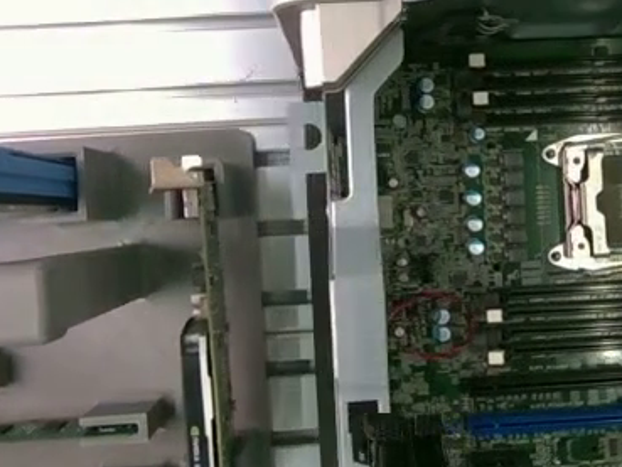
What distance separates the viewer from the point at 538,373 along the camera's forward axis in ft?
1.17

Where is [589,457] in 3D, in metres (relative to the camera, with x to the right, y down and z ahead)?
(0.152, 0.123, 0.357)

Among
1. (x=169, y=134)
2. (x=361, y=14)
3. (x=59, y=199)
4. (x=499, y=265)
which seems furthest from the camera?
(x=169, y=134)

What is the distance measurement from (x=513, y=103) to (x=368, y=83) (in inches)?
6.09

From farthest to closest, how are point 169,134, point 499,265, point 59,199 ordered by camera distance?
point 169,134, point 499,265, point 59,199

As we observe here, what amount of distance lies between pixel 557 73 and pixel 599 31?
0.03 meters

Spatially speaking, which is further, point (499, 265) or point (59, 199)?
point (499, 265)

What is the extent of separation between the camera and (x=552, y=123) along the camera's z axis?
1.148ft

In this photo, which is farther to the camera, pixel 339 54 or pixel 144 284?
pixel 144 284

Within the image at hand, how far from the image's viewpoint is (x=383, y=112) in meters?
0.36

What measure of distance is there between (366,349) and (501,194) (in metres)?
0.17

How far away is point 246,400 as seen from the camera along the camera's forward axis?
381 mm

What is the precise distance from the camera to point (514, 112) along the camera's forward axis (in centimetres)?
35.0

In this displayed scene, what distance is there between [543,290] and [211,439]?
0.19 metres

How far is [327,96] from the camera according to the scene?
0.743 feet

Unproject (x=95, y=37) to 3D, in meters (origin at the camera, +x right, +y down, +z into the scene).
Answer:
(-0.123, -0.113, 0.387)

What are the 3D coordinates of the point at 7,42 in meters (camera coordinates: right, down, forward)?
(-0.174, -0.110, 0.390)

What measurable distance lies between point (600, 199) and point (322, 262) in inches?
6.10

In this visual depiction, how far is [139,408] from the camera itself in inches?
14.65

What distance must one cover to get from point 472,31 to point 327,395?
20.8 cm

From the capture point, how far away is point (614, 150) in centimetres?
34.6

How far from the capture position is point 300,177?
1.250 ft

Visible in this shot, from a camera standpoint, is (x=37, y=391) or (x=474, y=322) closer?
(x=474, y=322)
